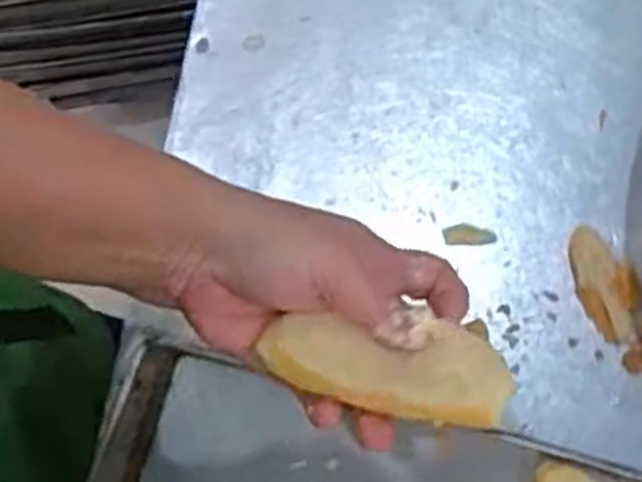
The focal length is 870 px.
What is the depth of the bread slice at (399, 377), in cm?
36.4
